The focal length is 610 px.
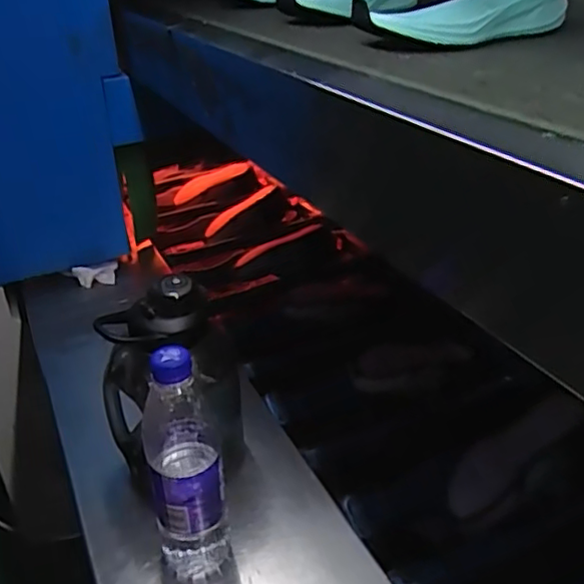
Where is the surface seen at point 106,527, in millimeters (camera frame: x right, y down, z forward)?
(-184, 233, 607)

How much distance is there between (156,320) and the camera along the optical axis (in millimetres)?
565

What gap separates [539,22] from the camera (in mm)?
550

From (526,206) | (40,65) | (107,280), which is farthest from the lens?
(107,280)

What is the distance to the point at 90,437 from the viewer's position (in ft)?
2.265

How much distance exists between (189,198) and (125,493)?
95.3 centimetres

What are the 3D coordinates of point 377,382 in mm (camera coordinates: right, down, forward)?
(111, 118, 812)

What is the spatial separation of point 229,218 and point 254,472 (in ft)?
2.371

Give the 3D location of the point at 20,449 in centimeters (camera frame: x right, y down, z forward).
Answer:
(-53.1, 30.7, 118.7)

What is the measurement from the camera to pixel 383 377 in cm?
81.6

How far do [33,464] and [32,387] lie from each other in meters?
0.192

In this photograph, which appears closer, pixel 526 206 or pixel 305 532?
pixel 526 206

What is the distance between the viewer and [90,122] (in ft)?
3.363

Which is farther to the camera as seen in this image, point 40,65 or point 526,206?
point 40,65

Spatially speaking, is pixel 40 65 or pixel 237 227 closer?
pixel 40 65

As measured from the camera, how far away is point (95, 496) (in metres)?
0.632

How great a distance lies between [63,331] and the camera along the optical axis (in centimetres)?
91.5

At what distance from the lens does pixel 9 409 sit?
1.145m

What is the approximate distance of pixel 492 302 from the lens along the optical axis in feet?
1.951

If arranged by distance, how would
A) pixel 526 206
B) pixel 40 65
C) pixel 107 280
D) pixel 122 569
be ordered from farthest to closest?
pixel 107 280
pixel 40 65
pixel 122 569
pixel 526 206

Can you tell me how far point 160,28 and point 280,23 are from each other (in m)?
0.139

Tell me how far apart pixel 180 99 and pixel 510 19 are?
35.8 cm

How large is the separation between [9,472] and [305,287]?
724mm
